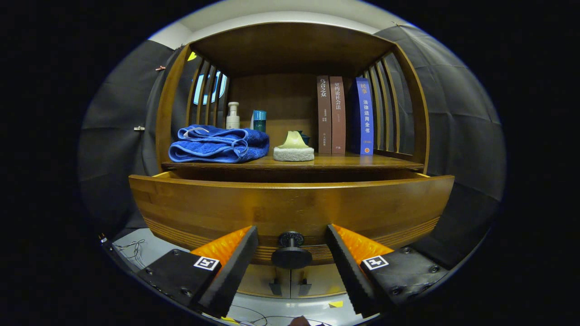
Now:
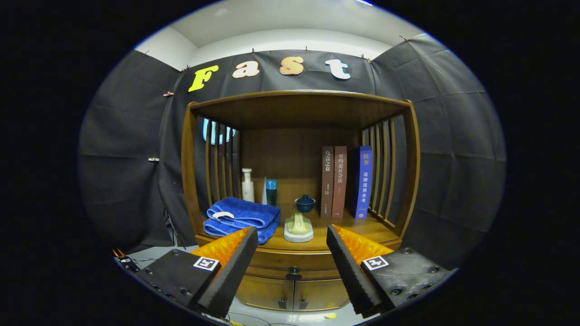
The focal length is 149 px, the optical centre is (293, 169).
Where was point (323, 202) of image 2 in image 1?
[321, 131]
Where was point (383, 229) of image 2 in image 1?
[396, 159]
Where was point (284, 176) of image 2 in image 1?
[275, 118]
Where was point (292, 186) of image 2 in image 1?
[283, 127]
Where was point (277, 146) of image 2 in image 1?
[268, 90]
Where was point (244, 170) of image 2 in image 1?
[230, 104]
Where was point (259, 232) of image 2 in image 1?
[240, 147]
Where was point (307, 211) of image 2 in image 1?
hidden
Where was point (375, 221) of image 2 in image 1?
[384, 156]
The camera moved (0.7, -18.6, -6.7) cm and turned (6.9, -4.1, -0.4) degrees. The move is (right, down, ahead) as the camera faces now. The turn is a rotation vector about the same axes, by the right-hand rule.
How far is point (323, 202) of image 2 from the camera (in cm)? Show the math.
Match in image 1: (321, 131)
Lens distortion: too large to triangulate
Depth by eye ≈ 45.7 cm
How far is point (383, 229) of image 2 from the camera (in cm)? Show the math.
Match in image 1: (396, 159)
Lens distortion: too large to triangulate
Depth by eye ≈ 33.4 cm
